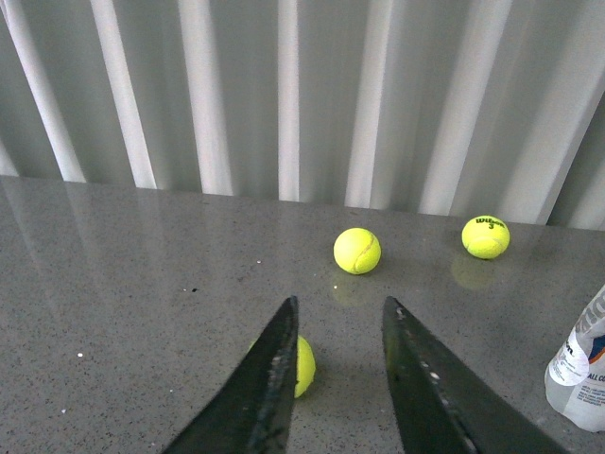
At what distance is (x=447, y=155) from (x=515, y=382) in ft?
1.260

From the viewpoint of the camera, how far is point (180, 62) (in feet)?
2.035

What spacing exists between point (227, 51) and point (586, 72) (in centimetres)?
54.4

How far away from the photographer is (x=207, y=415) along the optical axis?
0.061 metres

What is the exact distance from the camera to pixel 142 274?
0.525m

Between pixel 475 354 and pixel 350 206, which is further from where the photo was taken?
pixel 350 206

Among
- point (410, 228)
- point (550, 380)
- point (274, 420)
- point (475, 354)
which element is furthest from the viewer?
point (410, 228)

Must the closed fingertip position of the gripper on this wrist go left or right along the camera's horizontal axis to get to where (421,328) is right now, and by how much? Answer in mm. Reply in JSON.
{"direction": "right", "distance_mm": 18}

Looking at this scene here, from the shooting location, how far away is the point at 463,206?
701mm

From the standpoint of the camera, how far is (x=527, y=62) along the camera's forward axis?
1.860 feet

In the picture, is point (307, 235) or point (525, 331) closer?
point (525, 331)

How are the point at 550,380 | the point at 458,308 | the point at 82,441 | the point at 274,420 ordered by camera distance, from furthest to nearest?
the point at 458,308, the point at 550,380, the point at 82,441, the point at 274,420

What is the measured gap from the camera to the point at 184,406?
36.2 cm

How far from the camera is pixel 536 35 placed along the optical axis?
1.793 ft

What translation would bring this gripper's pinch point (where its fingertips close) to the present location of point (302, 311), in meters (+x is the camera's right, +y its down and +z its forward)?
(-0.008, 0.078, 0.374)

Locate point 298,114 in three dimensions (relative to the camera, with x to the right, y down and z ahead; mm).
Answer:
(-7, -198, 634)

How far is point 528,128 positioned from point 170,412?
0.659m

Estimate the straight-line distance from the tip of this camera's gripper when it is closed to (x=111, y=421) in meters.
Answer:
0.343

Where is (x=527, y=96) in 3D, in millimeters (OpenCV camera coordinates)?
(358, -215, 592)

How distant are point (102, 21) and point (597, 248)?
0.889 metres

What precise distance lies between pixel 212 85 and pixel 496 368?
0.575 m

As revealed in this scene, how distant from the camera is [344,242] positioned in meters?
0.525

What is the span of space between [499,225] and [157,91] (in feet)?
1.990

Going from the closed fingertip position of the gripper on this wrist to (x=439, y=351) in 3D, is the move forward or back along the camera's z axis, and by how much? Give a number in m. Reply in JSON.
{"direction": "back", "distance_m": 0.026}

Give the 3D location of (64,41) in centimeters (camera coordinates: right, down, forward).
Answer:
(-39.2, -31.6, 61.6)

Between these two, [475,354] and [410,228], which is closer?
[475,354]

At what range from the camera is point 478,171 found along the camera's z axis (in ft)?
2.173
